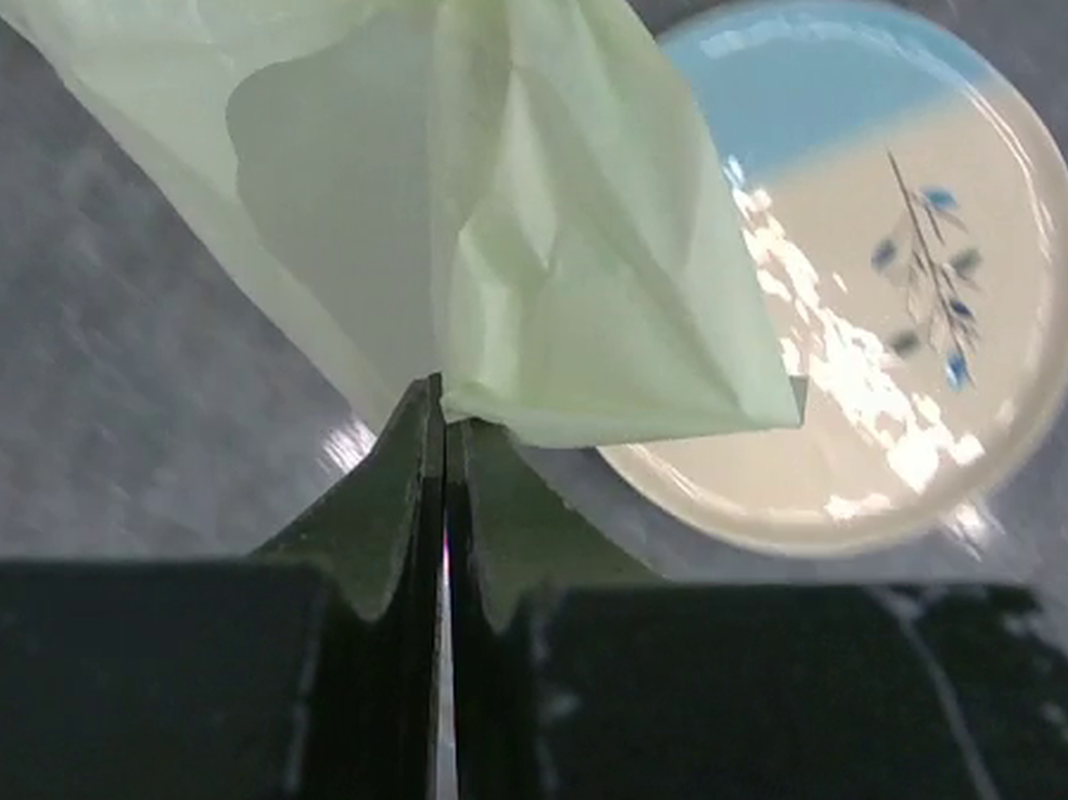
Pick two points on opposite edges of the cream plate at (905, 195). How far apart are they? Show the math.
Physical span ≈ 20.7 cm
Opposite edges: (820, 554), (899, 11)
Span in the image = √((899 − 820)² + (554 − 11)²) = 549 px
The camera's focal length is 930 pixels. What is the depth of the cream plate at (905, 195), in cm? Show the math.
Depth = focal length × physical span / span in the image = 930 × 20.7 / 549 = 35.1 cm
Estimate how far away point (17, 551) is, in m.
0.358
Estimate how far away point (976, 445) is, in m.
0.354
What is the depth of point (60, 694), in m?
0.031
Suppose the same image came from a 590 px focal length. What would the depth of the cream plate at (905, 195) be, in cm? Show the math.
Depth = focal length × physical span / span in the image = 590 × 20.7 / 549 = 22.2 cm
